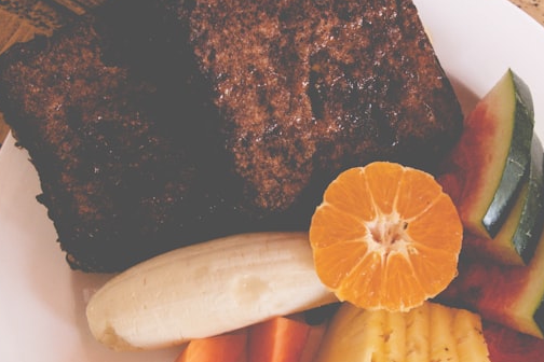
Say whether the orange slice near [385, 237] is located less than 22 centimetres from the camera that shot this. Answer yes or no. no
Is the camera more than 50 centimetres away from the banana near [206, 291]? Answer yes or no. no
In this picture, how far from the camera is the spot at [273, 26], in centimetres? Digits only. 37.3
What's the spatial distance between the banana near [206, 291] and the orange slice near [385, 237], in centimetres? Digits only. 7.2
